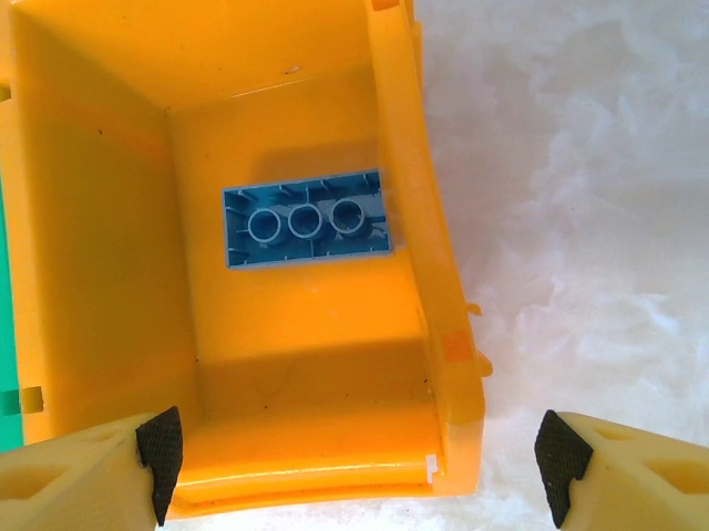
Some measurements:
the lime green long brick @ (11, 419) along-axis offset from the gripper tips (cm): 2.2
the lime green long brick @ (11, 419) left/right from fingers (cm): 9.6 to the left
